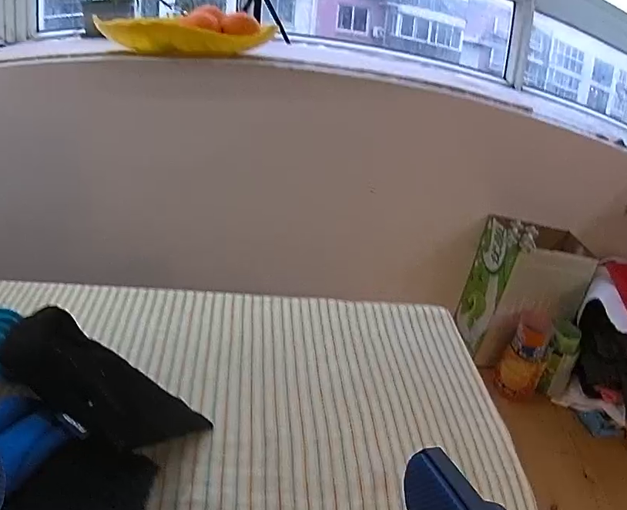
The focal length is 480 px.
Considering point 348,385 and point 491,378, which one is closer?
point 348,385

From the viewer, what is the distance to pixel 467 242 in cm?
83.1

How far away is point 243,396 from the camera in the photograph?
34.5cm

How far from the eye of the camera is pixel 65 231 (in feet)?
2.321

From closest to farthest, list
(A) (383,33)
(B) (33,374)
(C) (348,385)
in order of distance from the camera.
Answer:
(B) (33,374), (C) (348,385), (A) (383,33)

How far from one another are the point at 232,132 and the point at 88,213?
265 millimetres

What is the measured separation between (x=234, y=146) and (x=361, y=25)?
88.6 centimetres

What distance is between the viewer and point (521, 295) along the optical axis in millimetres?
761

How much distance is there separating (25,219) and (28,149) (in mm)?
125

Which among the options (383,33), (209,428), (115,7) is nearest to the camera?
(209,428)

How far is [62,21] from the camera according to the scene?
118.3cm

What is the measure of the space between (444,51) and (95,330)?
4.646 ft

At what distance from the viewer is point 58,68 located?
590 millimetres

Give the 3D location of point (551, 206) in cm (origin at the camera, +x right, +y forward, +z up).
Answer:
(45.6, 82.1, 10.1)

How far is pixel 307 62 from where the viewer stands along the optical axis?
0.671 metres

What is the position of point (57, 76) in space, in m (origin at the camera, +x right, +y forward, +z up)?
(-0.358, 0.594, 0.277)

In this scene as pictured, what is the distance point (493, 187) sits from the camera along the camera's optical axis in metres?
0.787

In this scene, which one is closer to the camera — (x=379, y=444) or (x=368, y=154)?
(x=379, y=444)

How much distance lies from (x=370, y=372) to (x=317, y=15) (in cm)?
121.7

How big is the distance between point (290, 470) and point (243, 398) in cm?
7.3

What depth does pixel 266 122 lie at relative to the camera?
2.247 feet

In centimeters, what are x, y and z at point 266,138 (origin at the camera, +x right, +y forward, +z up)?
(-6.5, 69.6, 17.4)

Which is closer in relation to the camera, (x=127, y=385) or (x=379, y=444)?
(x=127, y=385)
